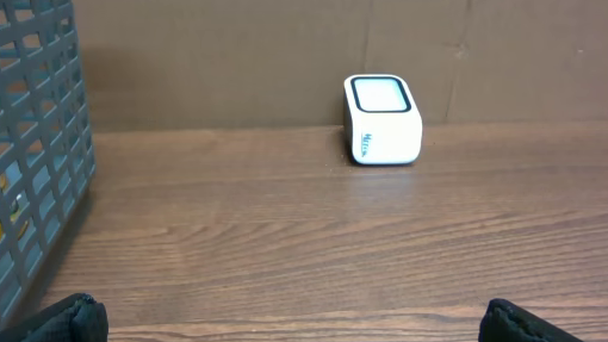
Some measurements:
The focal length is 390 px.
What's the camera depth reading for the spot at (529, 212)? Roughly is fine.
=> Roughly 43 cm.
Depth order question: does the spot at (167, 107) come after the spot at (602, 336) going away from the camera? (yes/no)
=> Yes.
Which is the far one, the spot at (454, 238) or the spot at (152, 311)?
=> The spot at (454, 238).
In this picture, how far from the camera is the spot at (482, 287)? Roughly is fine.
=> Roughly 33 cm.
